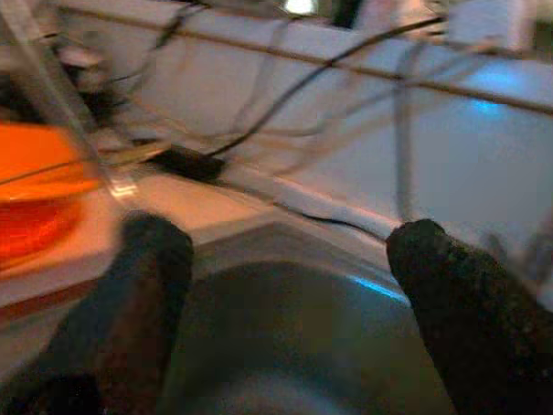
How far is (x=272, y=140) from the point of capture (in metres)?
0.517

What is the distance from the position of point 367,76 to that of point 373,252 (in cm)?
20.8

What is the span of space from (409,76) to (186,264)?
0.380 m

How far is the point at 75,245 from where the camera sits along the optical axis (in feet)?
0.978

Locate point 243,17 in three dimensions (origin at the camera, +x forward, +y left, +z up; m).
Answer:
(0.496, 0.045, 0.258)

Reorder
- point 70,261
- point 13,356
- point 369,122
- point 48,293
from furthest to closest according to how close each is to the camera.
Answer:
1. point 369,122
2. point 70,261
3. point 48,293
4. point 13,356

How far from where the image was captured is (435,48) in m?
0.374

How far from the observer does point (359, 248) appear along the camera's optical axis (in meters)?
0.449

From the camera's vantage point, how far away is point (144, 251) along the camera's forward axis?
0.253 ft

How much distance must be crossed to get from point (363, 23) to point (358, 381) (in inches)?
17.06

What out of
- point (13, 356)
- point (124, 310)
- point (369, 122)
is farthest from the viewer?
point (369, 122)

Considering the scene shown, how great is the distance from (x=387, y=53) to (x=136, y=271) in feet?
1.333

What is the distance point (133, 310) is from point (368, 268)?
0.367m

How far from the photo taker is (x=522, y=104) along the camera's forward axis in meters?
0.360

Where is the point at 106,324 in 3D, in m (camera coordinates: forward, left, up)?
(0.061, 0.028, -0.019)

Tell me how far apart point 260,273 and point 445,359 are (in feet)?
0.991

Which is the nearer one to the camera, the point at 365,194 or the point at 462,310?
the point at 462,310

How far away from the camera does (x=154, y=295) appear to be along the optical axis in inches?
2.89

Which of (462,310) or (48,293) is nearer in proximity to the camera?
(462,310)

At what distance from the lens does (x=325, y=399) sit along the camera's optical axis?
40.1 cm

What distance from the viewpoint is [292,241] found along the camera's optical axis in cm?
42.4

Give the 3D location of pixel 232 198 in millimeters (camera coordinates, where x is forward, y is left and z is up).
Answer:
(508, 61, 12)
